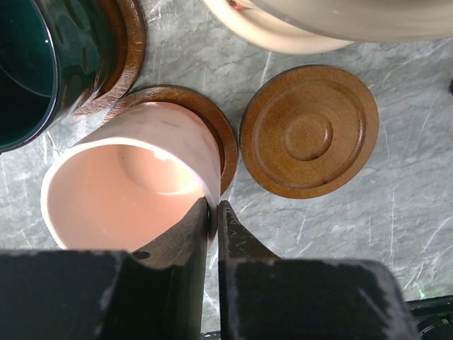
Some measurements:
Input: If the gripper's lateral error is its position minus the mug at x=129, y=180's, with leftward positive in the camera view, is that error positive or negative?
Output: negative
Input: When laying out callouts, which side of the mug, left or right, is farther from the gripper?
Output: left
